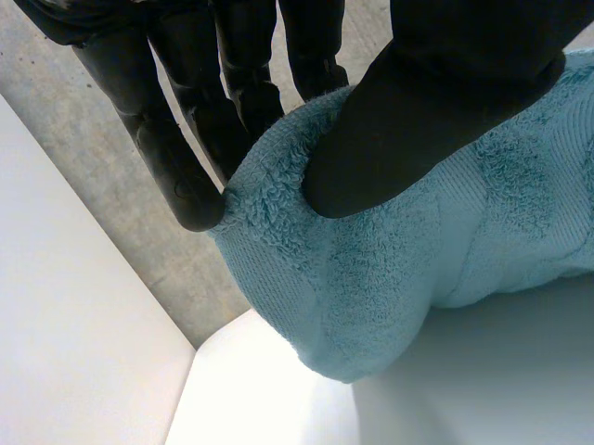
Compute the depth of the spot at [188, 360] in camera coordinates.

61 centimeters.

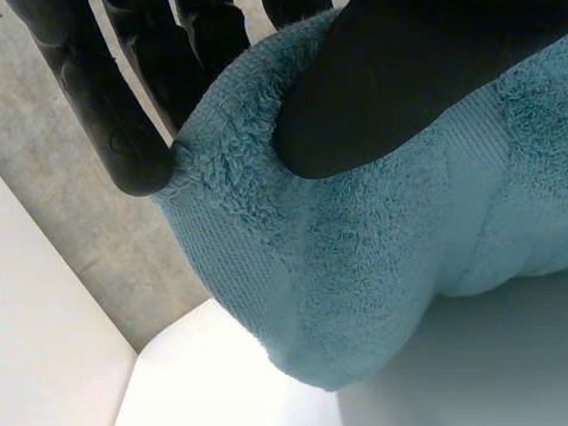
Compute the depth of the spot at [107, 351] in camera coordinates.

59 centimeters.

